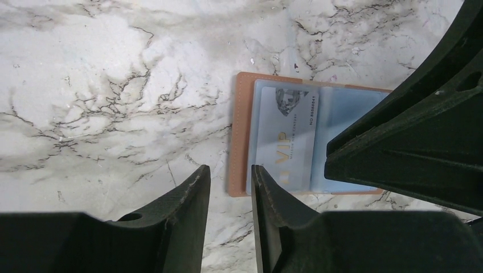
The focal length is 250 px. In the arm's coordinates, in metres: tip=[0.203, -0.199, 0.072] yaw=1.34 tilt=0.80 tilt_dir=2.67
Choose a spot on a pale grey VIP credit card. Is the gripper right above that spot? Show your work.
Pale grey VIP credit card: pixel (287, 121)
Spot straight below the gripper: (217, 154)
Gap right in the image ~ 0.058 m
Gap up in the image ~ 0.027 m
Image right, in the arm's axes = (cos(yaw), sin(yaw)) = (cos(1.34), sin(1.34)) = (0.229, 0.973)
Image up, in the arm's axes = (-sin(yaw), cos(yaw)) = (-0.973, 0.229)
Move = gap right * image right + gap up * image up = 0.058 * (0.229, 0.973) + 0.027 * (-0.973, 0.229) = (-0.013, 0.063) m
New position = tip + move = (0.203, -0.199) + (-0.013, 0.063) = (0.190, -0.136) m
Distance to move = sqrt((-0.013)**2 + 0.063**2) = 0.064 m
Lined up (within 0.02 m)? 0.064 >= 0.02, so no
